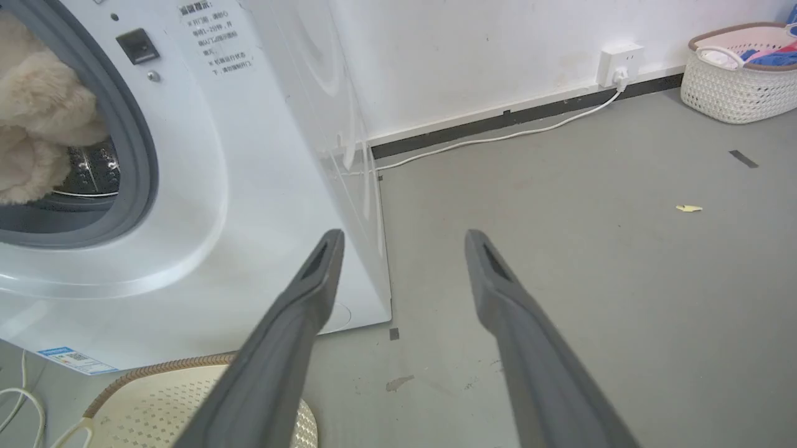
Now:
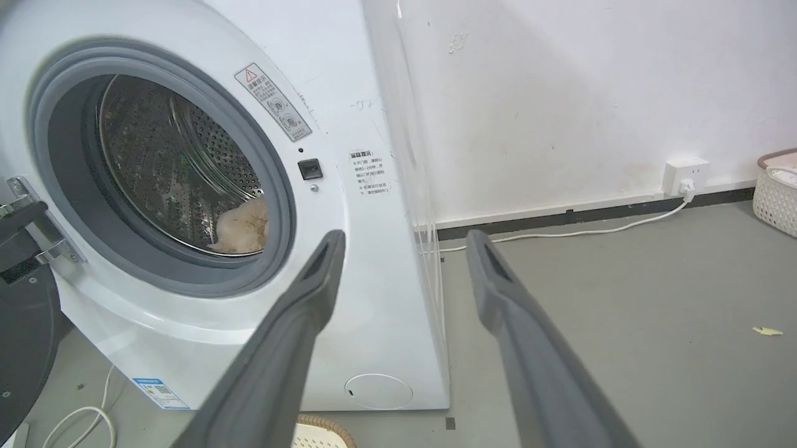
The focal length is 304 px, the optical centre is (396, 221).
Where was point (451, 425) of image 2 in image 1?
[395, 336]
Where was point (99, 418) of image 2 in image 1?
[23, 398]
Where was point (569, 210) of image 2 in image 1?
[506, 111]
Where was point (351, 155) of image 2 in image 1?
[181, 11]
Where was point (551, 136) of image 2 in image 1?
[484, 24]
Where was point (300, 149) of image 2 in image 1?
[113, 16]
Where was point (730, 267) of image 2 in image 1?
[656, 154]
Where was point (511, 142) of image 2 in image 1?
[441, 33]
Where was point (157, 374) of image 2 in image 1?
[64, 343]
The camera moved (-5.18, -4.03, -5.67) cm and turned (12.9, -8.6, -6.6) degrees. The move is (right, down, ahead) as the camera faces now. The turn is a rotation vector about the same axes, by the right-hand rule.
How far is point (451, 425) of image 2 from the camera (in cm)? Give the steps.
Same point in image 1: (395, 336)
Lens distortion: small
Without the rotation = (395, 336) rotated by (-12.9, 8.6, 6.6) degrees = (424, 426)
Shift in x = 424 - 451 = -27 px
Pixels from centre = 424 - 396 = 28 px
Depth = (focal length * move right - pixels from centre * move ahead) / shift = (304 * (-5.18) - 28 * (-5.67)) / (-27) = (-1574.72 - (-158.76)) / (-27) = -1415.96 / (-27) = 52.4 cm
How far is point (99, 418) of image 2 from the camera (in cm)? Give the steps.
Same point in image 1: (23, 398)
Lens distortion: too large to triangulate
Estimated depth ~ 67.1 cm
